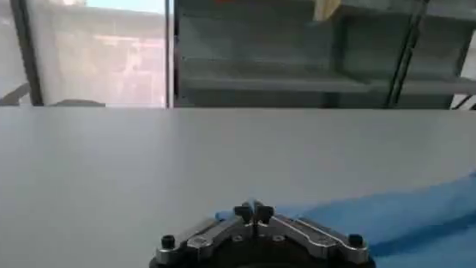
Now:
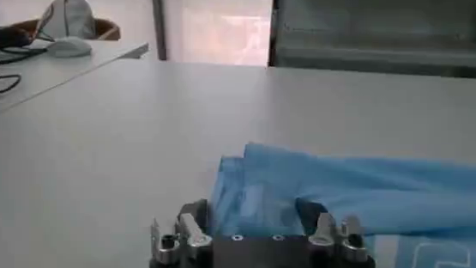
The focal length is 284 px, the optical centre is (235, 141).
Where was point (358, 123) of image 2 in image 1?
[300, 166]
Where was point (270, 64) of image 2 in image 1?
[175, 99]
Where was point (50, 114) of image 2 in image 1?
out of view
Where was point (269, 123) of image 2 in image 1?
[221, 179]
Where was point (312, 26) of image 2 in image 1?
[206, 55]
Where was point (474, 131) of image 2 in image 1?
[384, 162]
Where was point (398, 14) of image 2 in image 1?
[277, 46]
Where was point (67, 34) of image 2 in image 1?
out of view
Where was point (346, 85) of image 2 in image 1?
[270, 124]
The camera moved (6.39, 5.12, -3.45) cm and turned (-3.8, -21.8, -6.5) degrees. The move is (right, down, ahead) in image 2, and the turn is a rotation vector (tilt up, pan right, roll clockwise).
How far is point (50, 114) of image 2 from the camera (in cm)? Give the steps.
Same point in image 1: out of view, so can't triangulate
Depth ≈ 38.3 cm
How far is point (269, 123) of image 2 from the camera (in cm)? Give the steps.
Same point in image 1: (221, 179)
Lens distortion: small
Without the rotation = (221, 179) rotated by (3.8, 21.8, 6.5) degrees = (329, 166)
Disparity in x = 329 − 269 = 60 px
Pixels from centre = 329 − 235 = 94 px
Depth = (focal length × move right − pixels from centre × move ahead) / disparity = (284 × 6.39 − 94 × (-3.45)) / 60 = (1814.76 − (-324.3)) / 60 = 2139.06 / 60 = 35.7 cm
